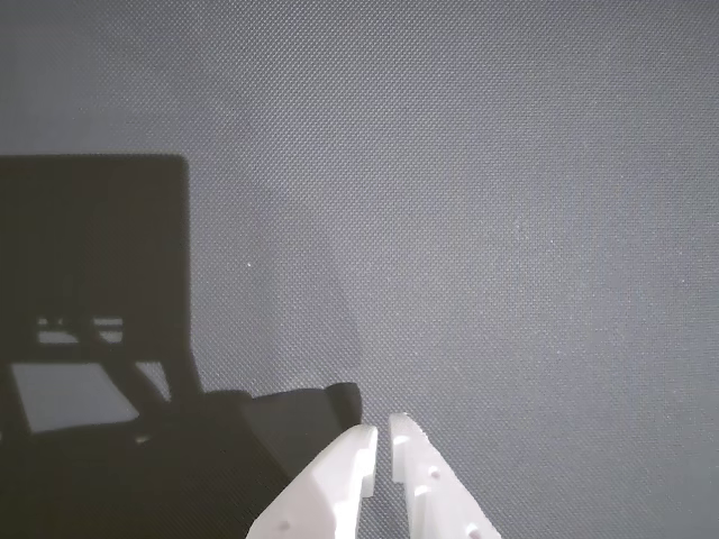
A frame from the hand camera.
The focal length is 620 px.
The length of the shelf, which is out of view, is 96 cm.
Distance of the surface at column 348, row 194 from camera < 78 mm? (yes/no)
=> No.
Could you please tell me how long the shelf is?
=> The shelf is 96 cm long.
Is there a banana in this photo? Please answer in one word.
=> No
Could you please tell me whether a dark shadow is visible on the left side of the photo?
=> Yes, there is.
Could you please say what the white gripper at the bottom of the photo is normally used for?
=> It is normally used for grasping and holding objects.
